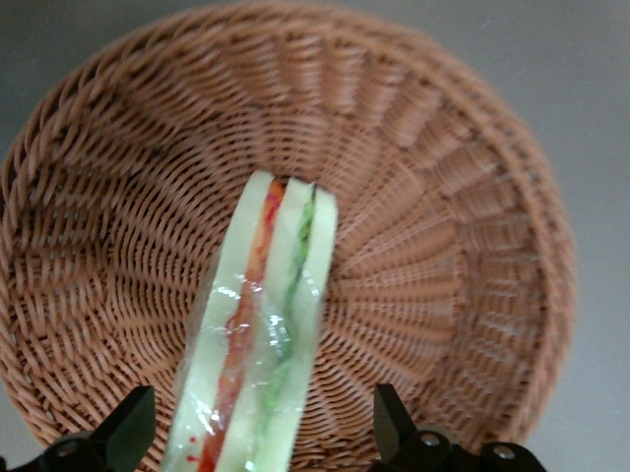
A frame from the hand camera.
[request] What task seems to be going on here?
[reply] The gripper seems to be either picking up the wrapped food or placing it.
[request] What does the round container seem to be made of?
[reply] It seems to be made of woven wicker or a similar wicker-like material.
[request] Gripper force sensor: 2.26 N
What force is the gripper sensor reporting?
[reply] The gripper force sensor reports 2.26 N.
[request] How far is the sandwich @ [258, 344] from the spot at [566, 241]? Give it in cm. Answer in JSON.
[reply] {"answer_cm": 14.9}
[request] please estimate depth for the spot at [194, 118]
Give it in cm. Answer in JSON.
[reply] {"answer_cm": 20.0}
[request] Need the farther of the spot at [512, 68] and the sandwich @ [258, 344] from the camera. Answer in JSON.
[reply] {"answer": "spot at [512, 68]"}
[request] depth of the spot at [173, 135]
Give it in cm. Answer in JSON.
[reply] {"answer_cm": 20.3}
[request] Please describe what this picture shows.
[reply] A wrapped item that looks like a sandwich, with white layers and red and green fillings, lies in a round brown woven basket on a grey surface, with two dark gripper fingers at the bottom edge.
